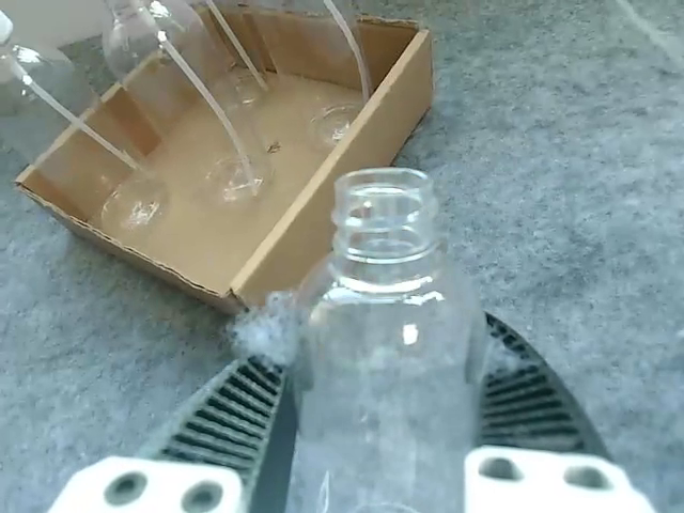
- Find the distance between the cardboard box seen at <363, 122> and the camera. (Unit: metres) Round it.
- About 0.20 metres
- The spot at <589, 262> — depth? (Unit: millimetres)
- About 182 millimetres
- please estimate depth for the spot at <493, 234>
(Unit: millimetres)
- About 199 millimetres
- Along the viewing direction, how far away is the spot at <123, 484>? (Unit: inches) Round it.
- About 3 inches
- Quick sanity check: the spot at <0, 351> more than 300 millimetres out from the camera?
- No
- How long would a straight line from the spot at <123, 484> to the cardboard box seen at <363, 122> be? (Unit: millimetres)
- About 155 millimetres
